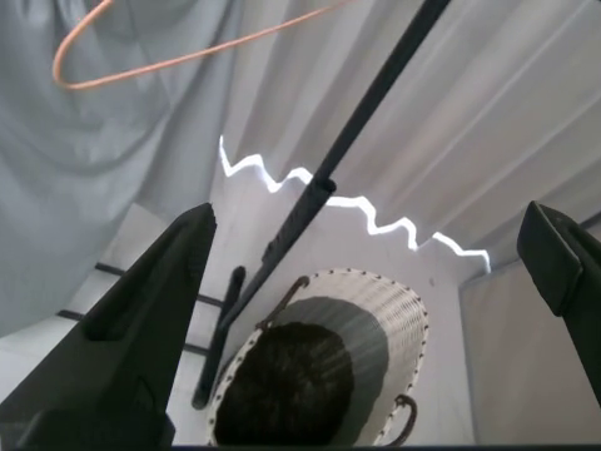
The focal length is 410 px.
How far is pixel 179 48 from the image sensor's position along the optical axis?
528 millimetres

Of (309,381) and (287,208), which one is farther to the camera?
(287,208)

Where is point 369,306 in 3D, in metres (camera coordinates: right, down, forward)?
(0.168, 0.196, 0.973)

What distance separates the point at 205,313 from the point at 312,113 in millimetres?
653

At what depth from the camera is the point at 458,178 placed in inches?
50.52

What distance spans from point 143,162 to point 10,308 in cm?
35.8

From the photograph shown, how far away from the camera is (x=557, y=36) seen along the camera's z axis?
33.81 inches

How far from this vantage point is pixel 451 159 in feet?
4.018

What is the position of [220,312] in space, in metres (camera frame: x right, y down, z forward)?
(-0.224, 0.246, 1.167)

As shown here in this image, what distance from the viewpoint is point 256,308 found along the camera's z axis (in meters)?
1.217

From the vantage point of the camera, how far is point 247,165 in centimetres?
143.6

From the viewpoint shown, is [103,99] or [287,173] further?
[287,173]

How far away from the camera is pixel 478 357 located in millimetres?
1371

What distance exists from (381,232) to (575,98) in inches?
30.56

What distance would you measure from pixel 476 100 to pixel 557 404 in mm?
873

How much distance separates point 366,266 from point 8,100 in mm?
1169

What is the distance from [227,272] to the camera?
4.056ft

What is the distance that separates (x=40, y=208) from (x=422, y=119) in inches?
37.37

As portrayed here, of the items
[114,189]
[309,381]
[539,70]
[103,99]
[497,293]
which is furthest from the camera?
[497,293]

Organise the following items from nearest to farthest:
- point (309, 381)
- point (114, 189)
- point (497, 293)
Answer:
1. point (114, 189)
2. point (309, 381)
3. point (497, 293)

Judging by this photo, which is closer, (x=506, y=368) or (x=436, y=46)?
(x=436, y=46)

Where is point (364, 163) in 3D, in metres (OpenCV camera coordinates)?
(0.214, -0.208, 1.339)

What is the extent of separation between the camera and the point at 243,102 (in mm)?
1246
